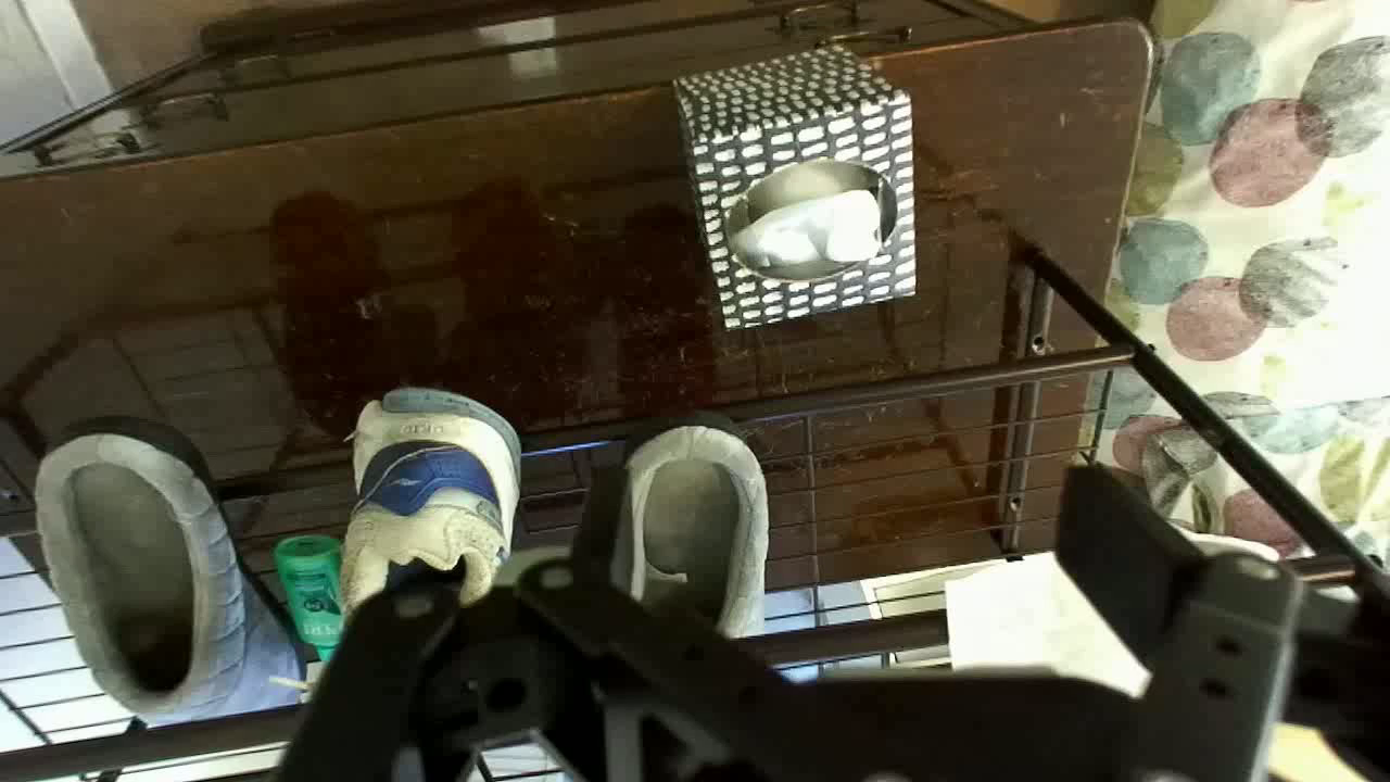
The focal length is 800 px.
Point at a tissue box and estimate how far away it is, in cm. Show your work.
Location: (794, 121)
Edges: (697, 205), (912, 162)
Size in pixels = sqrt((912 - 697)^2 + (205 - 162)^2) = 219 px
Real size: about 11.5 cm
Distance from the camera = focal length * real size / size in pixels = 800 * 11.5 / 219 = 42.0 cm
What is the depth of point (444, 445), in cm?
40.7
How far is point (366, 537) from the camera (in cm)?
37.4
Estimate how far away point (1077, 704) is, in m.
0.090
